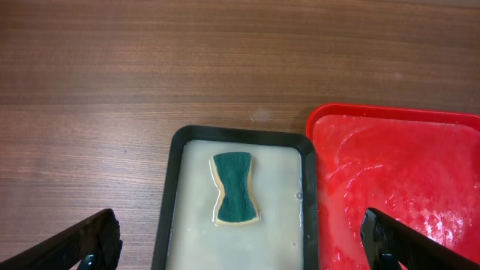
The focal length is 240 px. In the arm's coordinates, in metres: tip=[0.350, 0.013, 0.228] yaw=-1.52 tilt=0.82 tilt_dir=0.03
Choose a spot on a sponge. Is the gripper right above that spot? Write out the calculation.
Sponge: at (235, 212)
Spot straight below the gripper: (234, 225)
Gap right in the image ≈ 0.001 m
Gap up in the image ≈ 0.015 m
Image right, in the arm's axes = (cos(yaw), sin(yaw)) = (cos(-1.52), sin(-1.52)) = (0.051, -0.999)
Image up, in the arm's axes = (-sin(yaw), cos(yaw)) = (0.999, 0.051)
Move = gap right × image right + gap up × image up = 0.001 × (0.051, -0.999) + 0.015 × (0.999, 0.051) = (0.015, 0.000) m
New position = tip + move = (0.350, 0.013) + (0.015, 0.000) = (0.365, 0.013) m
Distance to move = √(0.015² + 0.000²) = 0.015 m
Lined up (within 0.02 m)? 0.015 < 0.02, so yes
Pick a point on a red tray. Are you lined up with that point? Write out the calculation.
Red tray: at (391, 150)
Spot straight below the gripper: (234, 225)
Gap right in the image ≈ 0.231 m
Gap up in the image ≈ 0.107 m
Image right, in the arm's axes = (cos(yaw), sin(yaw)) = (cos(-1.52), sin(-1.52)) = (0.051, -0.999)
Image up, in the arm's axes = (-sin(yaw), cos(yaw)) = (0.999, 0.051)
Move = gap right × image right + gap up × image up = 0.231 × (0.051, -0.999) + 0.107 × (0.999, 0.051) = (0.119, -0.225) m
New position = tip + move = (0.350, 0.013) + (0.119, -0.225) = (0.469, -0.212) m
Distance to move = √(0.119² + (-0.225)²) = 0.255 m
Lined up (within 0.02 m)? 0.255 ≥ 0.02, so no
